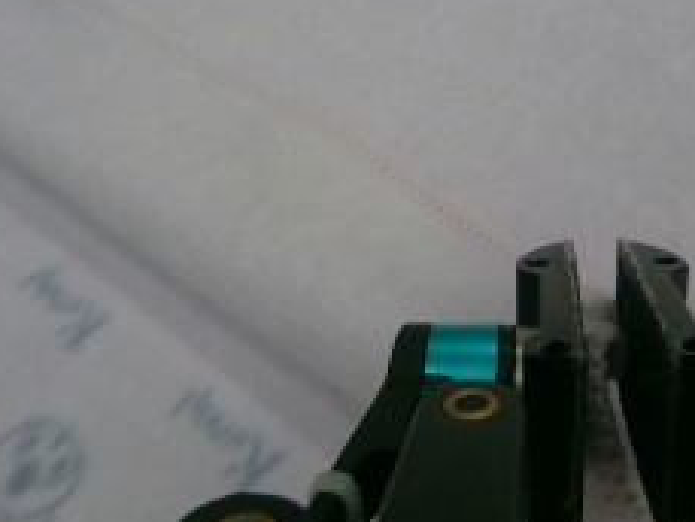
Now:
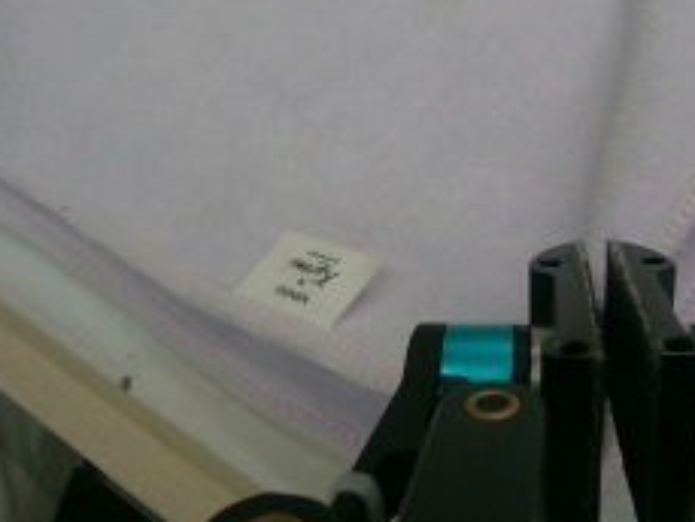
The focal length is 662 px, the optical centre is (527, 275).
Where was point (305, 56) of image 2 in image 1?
out of view
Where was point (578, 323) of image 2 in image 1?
on the gripper
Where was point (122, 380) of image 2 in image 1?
out of view
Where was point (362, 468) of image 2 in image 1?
on the gripper
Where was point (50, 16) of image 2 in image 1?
out of view
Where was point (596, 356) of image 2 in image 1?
on the gripper
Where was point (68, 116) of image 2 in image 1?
out of view
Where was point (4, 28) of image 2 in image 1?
out of view
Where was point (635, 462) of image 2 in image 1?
on the gripper
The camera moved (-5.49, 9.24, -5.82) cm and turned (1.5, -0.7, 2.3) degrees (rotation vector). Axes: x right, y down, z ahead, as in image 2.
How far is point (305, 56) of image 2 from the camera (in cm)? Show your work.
In image 1: out of view, so can't triangulate
Depth ≈ 20.2 cm
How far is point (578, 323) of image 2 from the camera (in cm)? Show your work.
In image 1: it moves with the camera, so can't triangulate
Depth ≈ 8.6 cm
